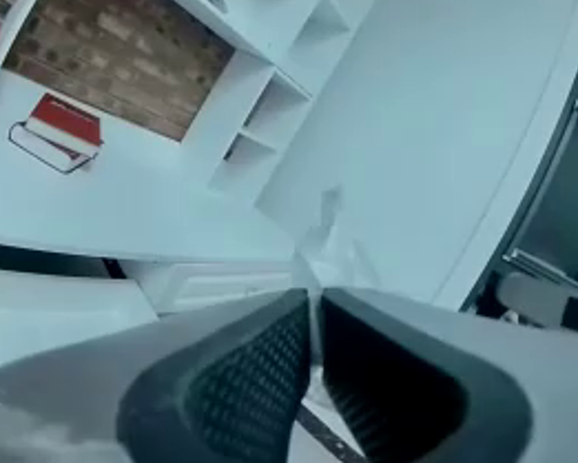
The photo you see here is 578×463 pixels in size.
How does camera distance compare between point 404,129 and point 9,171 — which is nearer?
point 9,171

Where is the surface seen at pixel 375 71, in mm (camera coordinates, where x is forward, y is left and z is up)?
(1400, -411, 729)

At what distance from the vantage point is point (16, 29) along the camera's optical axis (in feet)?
1.545

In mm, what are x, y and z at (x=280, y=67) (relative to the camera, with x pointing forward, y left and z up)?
(1007, 33, 534)

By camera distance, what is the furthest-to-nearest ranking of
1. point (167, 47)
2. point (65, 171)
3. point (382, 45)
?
1. point (382, 45)
2. point (167, 47)
3. point (65, 171)

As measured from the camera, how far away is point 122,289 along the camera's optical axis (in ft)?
2.289

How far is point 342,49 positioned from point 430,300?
1.038m

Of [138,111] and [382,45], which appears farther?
[382,45]

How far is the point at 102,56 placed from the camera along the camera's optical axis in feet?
2.833

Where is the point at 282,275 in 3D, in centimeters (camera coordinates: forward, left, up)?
(107.3, 2.1, -13.8)

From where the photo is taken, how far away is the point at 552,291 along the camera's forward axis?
200 millimetres

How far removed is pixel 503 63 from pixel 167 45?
1.339m

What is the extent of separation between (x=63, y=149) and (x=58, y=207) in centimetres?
16.2

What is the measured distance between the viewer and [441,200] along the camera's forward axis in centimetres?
124.3

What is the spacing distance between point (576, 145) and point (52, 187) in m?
1.872

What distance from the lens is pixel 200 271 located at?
76.2cm

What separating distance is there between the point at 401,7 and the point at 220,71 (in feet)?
3.211

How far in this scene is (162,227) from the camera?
74.3 cm

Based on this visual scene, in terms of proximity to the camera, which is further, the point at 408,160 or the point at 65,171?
the point at 408,160

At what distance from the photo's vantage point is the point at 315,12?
43.79 inches

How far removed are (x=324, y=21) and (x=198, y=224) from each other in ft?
3.140

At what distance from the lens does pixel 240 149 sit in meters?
1.368

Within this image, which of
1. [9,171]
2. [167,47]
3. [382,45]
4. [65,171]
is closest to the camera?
[9,171]
